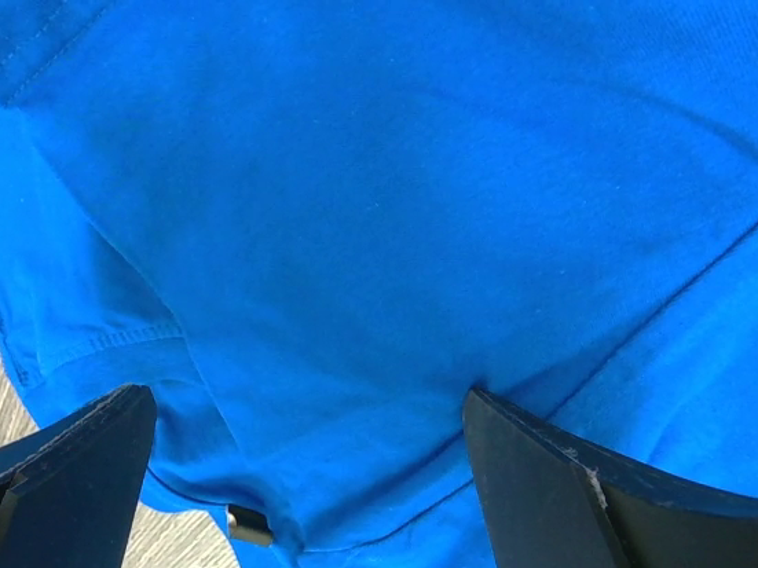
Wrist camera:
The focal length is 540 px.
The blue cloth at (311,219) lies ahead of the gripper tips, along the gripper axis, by 3 centimetres.
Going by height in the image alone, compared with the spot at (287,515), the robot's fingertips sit higher.
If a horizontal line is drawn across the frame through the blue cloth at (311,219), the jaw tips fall below it.
